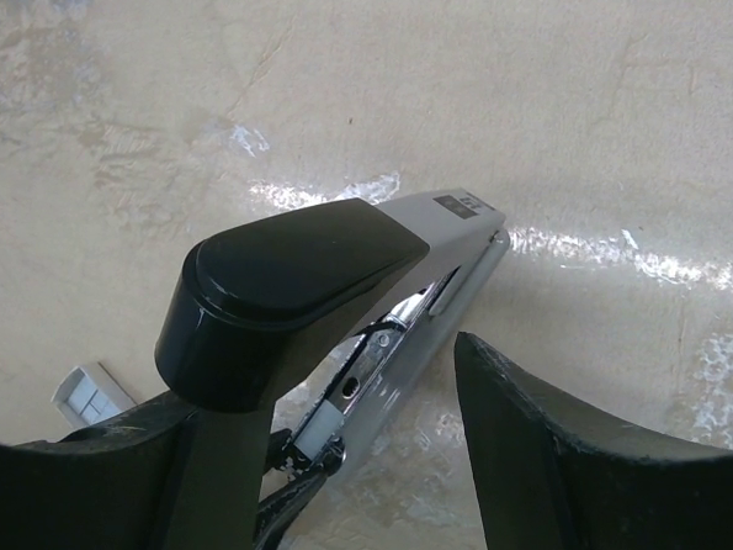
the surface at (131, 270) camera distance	0.279 m
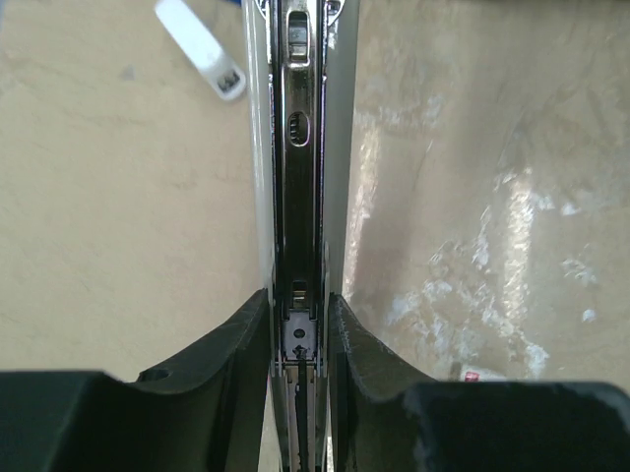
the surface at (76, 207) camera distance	0.367 m
